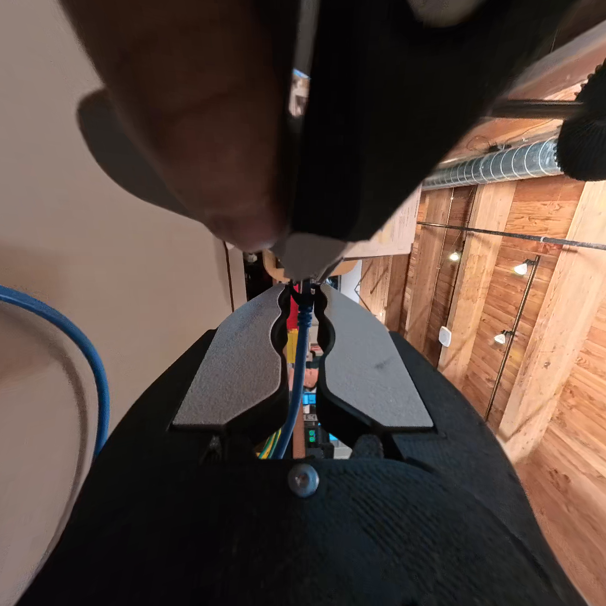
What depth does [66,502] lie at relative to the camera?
0.490 feet

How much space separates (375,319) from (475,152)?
3.71 meters

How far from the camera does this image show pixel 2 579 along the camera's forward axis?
116 millimetres

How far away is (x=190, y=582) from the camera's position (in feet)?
0.13

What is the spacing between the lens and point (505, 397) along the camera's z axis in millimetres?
3205

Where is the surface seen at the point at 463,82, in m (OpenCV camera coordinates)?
(0.019, -0.026, 0.030)

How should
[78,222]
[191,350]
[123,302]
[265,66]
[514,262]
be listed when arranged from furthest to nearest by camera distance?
[514,262] > [123,302] > [78,222] > [191,350] > [265,66]

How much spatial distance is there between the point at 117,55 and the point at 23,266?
0.485 ft

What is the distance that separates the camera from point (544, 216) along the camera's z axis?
2642 millimetres

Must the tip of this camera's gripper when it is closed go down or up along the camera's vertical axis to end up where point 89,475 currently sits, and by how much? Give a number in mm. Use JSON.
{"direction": "down", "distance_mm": 45}

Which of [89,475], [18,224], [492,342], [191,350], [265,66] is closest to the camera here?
[265,66]

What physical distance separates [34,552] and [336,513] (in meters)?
0.19

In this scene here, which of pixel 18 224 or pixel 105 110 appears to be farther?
pixel 18 224

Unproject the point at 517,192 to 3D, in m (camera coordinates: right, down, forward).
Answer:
(2.502, -1.292, 2.970)

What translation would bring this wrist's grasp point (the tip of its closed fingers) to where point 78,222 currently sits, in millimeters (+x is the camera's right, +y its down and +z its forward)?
(-143, -43, 17)

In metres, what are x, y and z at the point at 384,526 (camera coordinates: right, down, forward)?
(0.014, 0.039, 0.044)

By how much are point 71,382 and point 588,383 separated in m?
3.49

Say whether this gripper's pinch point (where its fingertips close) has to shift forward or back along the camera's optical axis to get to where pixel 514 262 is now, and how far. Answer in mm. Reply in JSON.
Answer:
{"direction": "forward", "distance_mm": 2876}

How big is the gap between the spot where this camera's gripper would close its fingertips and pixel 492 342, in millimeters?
4119

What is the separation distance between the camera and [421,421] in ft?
0.21

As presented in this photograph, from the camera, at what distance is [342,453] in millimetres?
3158

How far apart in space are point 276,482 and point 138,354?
0.719 ft

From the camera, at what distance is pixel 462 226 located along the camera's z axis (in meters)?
3.98

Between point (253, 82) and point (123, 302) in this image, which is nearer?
point (253, 82)

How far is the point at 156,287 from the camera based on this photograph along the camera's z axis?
252mm

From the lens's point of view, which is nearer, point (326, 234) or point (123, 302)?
point (326, 234)

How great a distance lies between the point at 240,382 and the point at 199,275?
0.33 m
